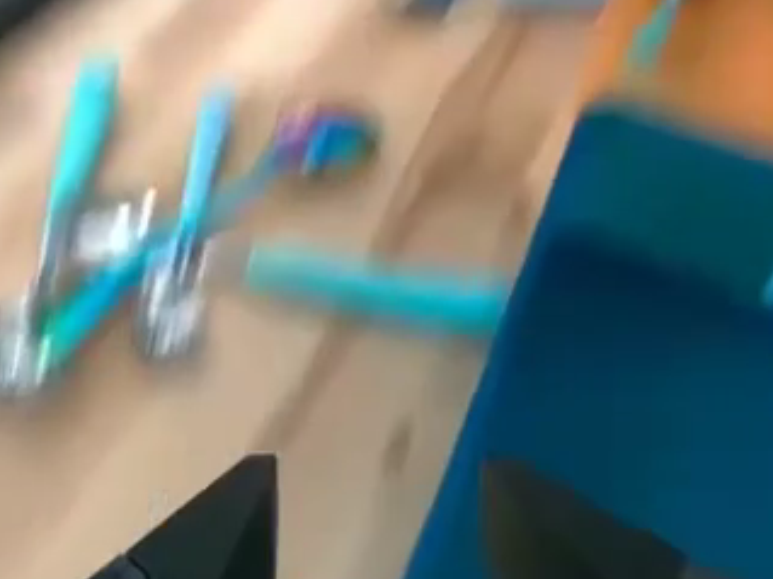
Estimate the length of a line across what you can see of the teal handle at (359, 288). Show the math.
True size ≈ 11.0 cm
Opposite edges: (245, 271), (502, 310)
Size in the image = √((502 − 245)² + (310 − 271)²) = 260 px
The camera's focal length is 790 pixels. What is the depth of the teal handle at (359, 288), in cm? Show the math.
Distance from the camera = focal length × true size / size in the image = 790 × 11.0 / 260 = 33.4 cm
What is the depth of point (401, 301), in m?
0.332
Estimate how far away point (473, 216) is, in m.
0.371
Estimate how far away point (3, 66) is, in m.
0.403
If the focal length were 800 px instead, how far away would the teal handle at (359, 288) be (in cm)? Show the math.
Distance from the camera = focal length × true size / size in the image = 800 × 11.0 / 260 = 33.8 cm
